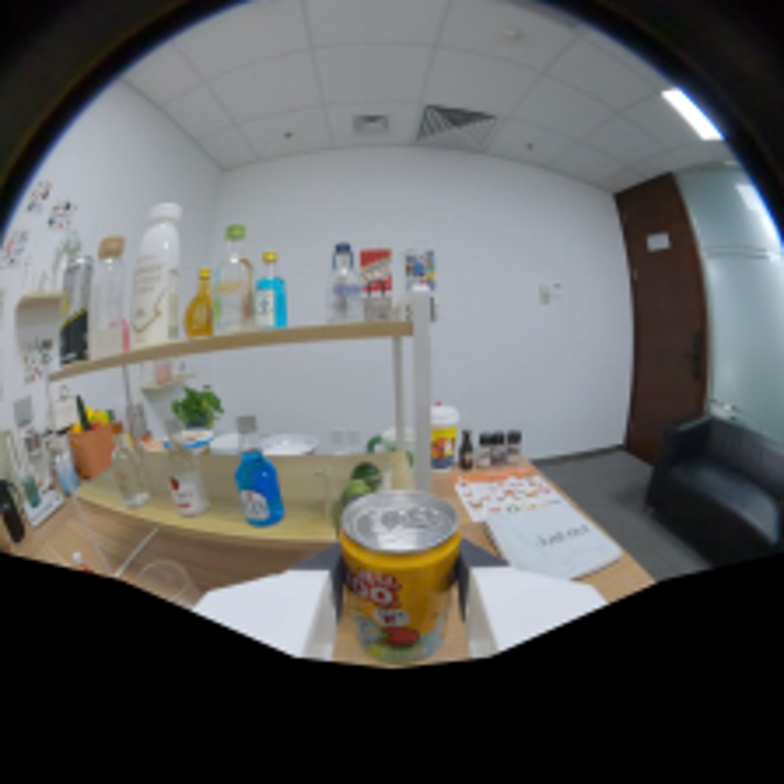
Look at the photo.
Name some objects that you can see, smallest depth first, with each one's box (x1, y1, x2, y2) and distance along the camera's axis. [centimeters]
1. white plastic bottle: [130, 203, 182, 350], 19.4 cm
2. clear glass bottle: [214, 224, 252, 336], 20.2 cm
3. blue liquid bottle: [234, 416, 284, 525], 23.3 cm
4. clear glass bottle: [164, 420, 210, 518], 23.4 cm
5. clear glass bottle: [256, 252, 287, 329], 30.2 cm
6. clear glass bottle: [326, 242, 364, 322], 30.5 cm
7. small yellow bottle: [186, 270, 214, 340], 30.9 cm
8. white book: [486, 504, 623, 581], 37.8 cm
9. white plate: [210, 434, 318, 455], 67.1 cm
10. small dark spice bottle: [490, 430, 508, 466], 69.5 cm
11. green potted plant: [172, 385, 224, 430], 130.9 cm

